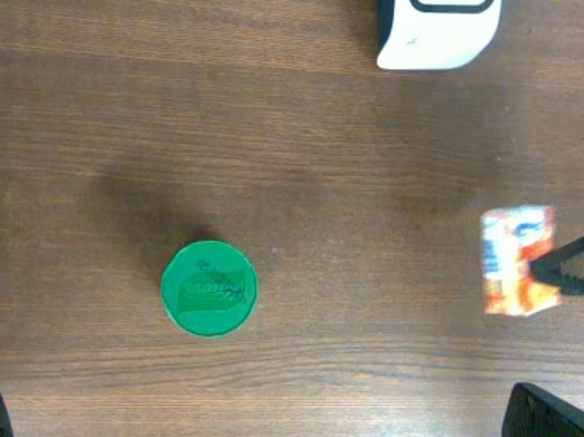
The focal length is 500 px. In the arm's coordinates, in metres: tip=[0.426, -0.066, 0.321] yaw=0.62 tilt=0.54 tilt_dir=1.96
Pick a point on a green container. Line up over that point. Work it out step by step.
Green container: at (209, 284)
Spot straight below the gripper: (208, 310)
Gap right in the picture ≈ 0.000 m
Gap up in the picture ≈ 0.017 m
Picture right, in the arm's axes = (cos(yaw), sin(yaw)) = (cos(0.62), sin(0.62)) = (0.814, 0.581)
Picture up, in the arm's axes = (-sin(yaw), cos(yaw)) = (-0.581, 0.814)
Move = gap right × picture right + gap up × picture up = 0.000 × (0.814, 0.581) + 0.017 × (-0.581, 0.814) = (-0.010, 0.014) m
Goal = tip + move = (0.426, -0.066) + (-0.010, 0.014) = (0.416, -0.052) m
Distance to move = √((-0.010)² + 0.014²) = 0.017 m
Lined up already (within 0.02 m)? 0.017 < 0.02, so yes
